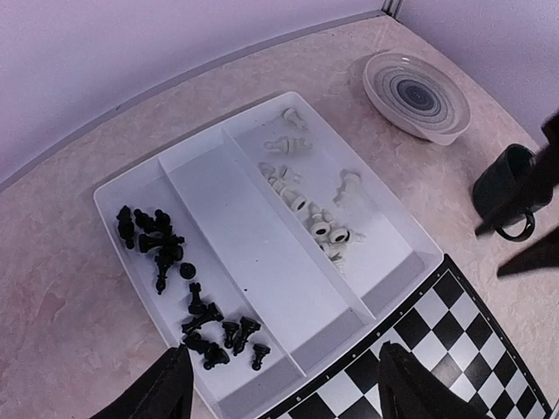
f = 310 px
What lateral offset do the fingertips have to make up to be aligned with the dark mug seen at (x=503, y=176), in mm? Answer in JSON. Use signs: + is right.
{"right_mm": 264}
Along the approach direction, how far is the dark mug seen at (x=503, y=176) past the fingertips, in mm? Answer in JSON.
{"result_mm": 222}
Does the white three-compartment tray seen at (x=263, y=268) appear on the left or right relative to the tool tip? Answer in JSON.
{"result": "left"}
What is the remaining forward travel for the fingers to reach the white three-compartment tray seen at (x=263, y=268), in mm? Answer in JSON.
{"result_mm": 182}
